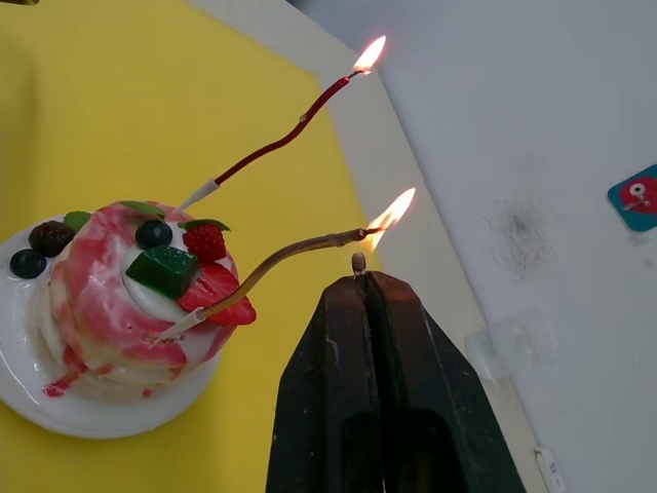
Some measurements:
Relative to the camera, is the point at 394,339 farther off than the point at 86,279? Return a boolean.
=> false
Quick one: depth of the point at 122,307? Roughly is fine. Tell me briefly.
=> I'd estimate 6 in.
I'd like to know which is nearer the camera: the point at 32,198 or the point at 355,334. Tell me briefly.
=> The point at 355,334, by the look of it.
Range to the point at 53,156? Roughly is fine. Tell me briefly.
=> 10 in.
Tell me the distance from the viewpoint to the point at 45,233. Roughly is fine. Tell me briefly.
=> Close to 8 in.
